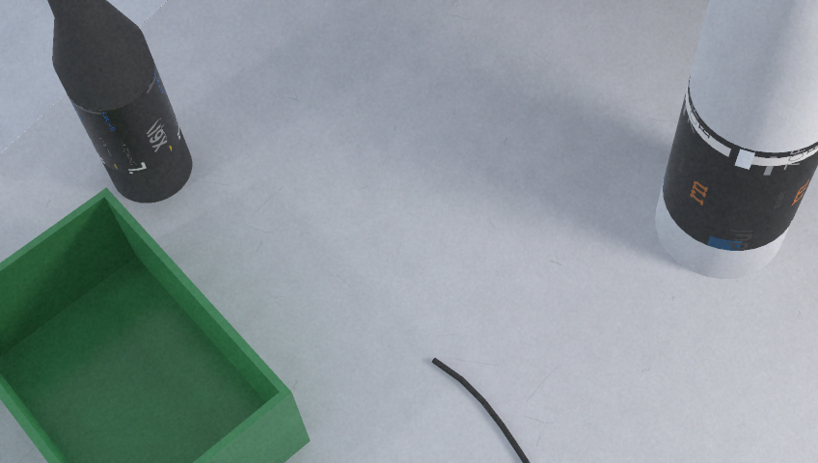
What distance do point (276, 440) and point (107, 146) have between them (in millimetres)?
234

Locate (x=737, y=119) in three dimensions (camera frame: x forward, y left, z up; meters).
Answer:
(0.642, -0.181, 0.062)

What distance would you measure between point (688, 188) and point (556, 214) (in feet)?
0.392

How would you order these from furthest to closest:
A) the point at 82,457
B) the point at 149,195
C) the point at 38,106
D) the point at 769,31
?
the point at 38,106, the point at 149,195, the point at 82,457, the point at 769,31

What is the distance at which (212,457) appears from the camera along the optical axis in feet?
2.168

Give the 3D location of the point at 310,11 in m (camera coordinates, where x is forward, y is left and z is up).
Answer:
(0.928, 0.079, 0.176)

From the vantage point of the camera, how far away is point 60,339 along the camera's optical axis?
792 millimetres

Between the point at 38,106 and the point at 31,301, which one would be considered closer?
the point at 31,301

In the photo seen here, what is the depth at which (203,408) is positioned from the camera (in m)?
0.761

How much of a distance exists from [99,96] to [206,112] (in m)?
0.156

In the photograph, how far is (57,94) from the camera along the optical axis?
5.924 ft

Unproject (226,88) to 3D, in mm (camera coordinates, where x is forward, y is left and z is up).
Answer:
(894, 141, 110)

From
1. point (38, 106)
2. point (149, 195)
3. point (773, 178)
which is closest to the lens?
point (773, 178)

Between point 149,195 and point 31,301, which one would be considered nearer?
point 31,301

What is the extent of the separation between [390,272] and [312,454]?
13.9 cm

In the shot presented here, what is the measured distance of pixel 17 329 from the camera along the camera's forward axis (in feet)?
2.564

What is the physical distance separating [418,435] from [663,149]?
279 millimetres

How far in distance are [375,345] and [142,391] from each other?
15.7cm

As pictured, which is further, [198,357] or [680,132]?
[198,357]

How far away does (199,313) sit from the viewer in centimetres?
74.3

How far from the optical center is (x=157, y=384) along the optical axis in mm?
772

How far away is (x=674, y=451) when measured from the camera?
73.3 centimetres

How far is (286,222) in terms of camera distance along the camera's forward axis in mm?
832
